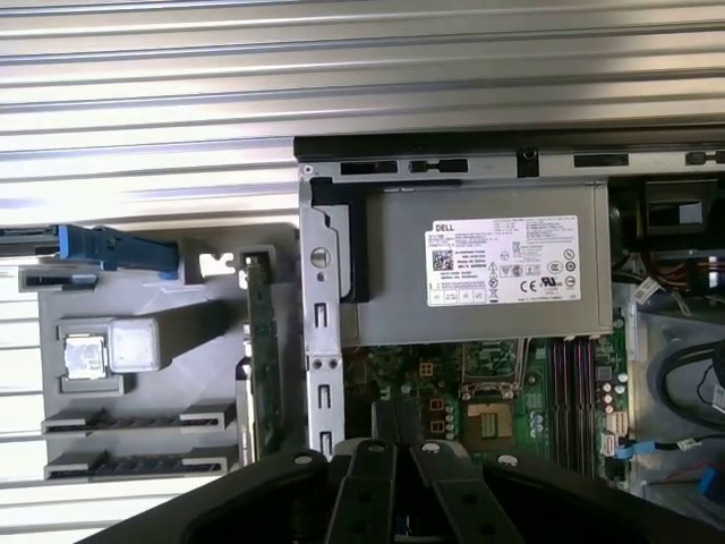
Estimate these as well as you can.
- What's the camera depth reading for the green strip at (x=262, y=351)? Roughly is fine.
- 0.31 m
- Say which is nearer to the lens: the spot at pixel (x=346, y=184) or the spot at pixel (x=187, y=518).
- The spot at pixel (x=187, y=518)
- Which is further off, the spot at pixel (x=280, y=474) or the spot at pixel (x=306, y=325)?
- The spot at pixel (x=306, y=325)
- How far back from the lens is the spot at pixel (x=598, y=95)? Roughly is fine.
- 0.38 m
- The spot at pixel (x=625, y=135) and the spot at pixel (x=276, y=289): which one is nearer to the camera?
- The spot at pixel (x=625, y=135)
